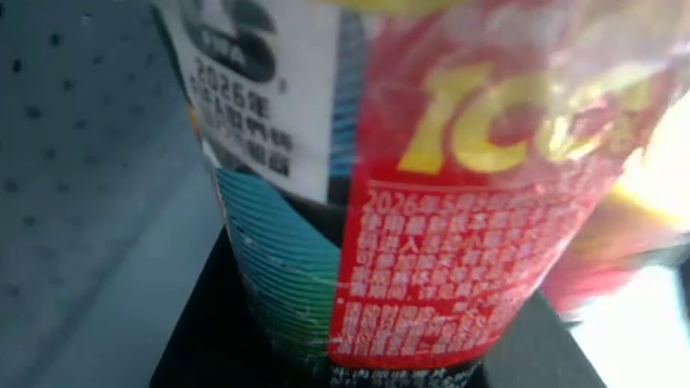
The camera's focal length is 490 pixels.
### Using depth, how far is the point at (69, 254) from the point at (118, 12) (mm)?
132 mm.

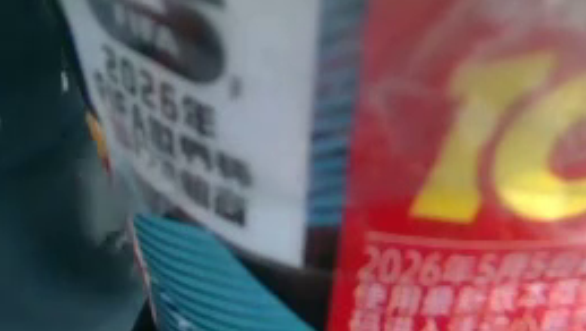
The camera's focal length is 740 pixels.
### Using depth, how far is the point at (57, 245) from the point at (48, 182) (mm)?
49 mm.

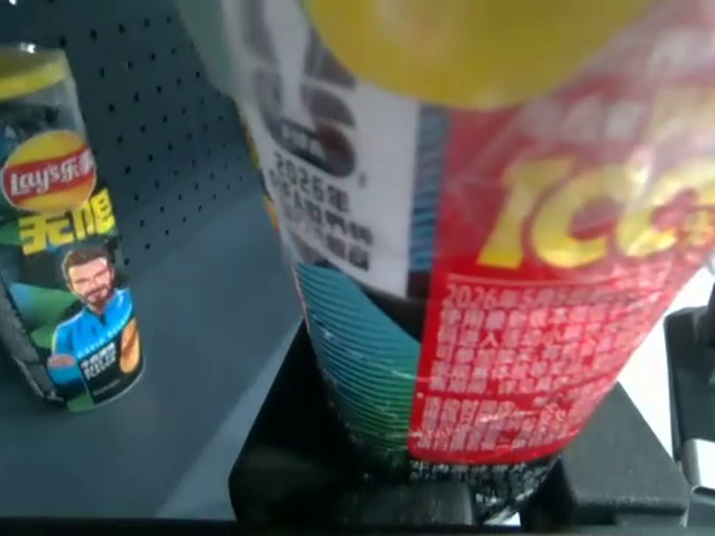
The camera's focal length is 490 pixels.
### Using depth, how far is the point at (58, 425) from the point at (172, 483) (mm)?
86 mm.

